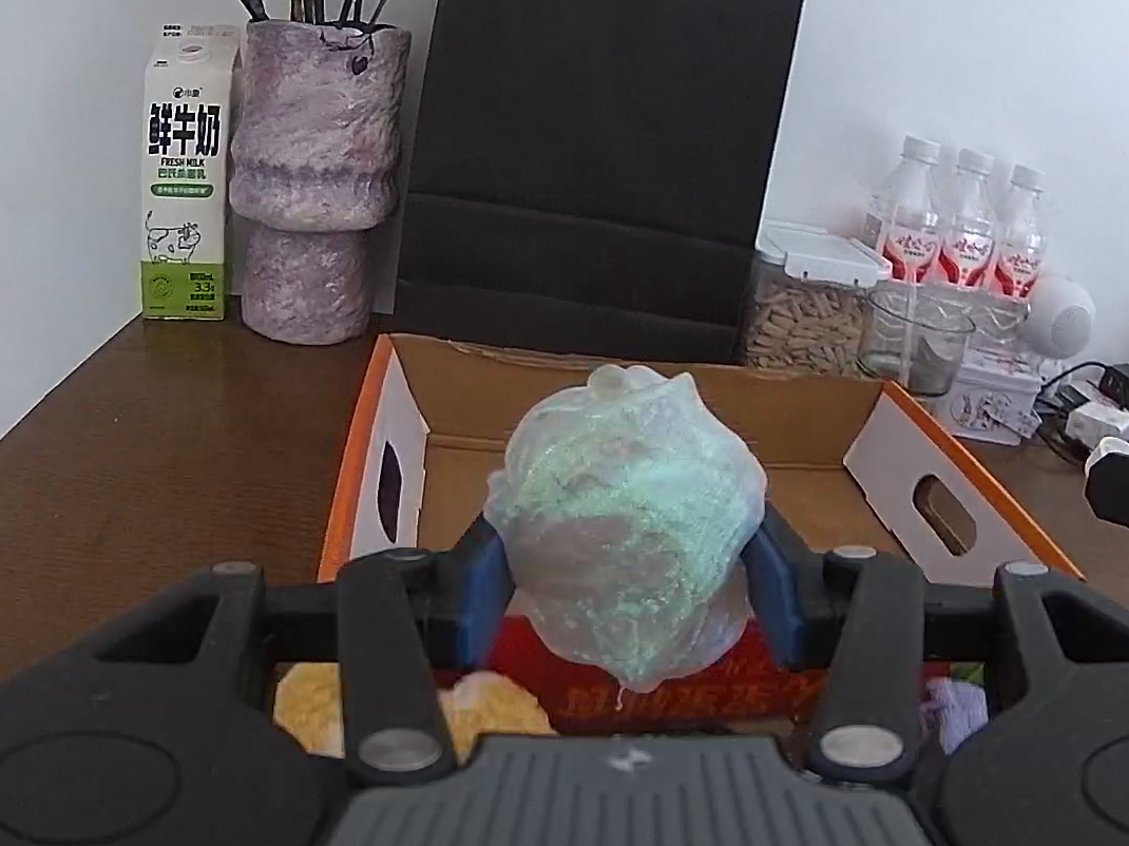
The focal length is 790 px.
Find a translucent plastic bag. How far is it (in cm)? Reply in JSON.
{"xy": [625, 502], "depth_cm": 12.1}
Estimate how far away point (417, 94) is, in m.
0.584
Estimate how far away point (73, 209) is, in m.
0.610
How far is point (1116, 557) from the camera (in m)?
0.469
